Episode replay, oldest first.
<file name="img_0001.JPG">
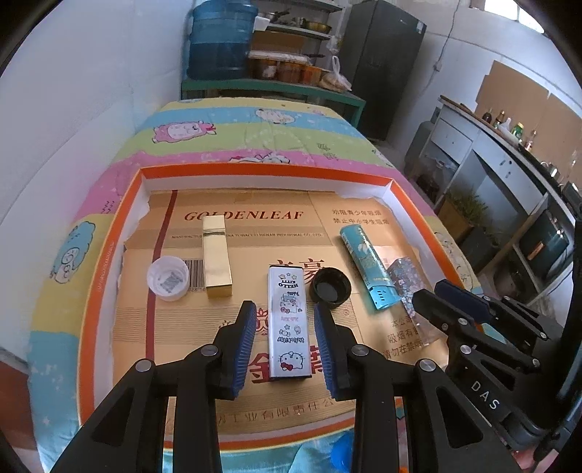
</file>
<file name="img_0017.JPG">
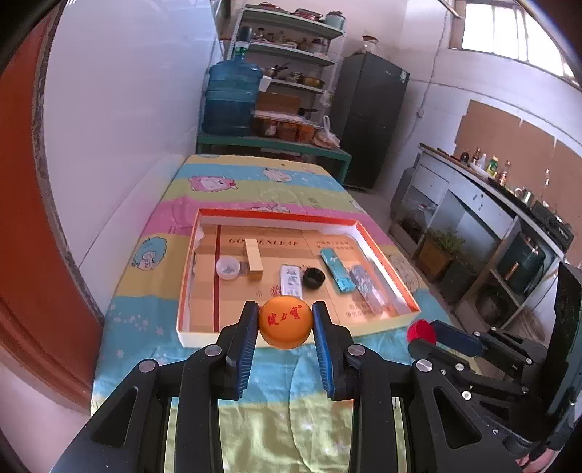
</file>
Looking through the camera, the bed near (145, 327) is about 199 millimetres away.
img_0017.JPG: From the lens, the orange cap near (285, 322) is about 112 millimetres away.
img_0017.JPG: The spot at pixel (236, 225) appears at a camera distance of 380 millimetres.
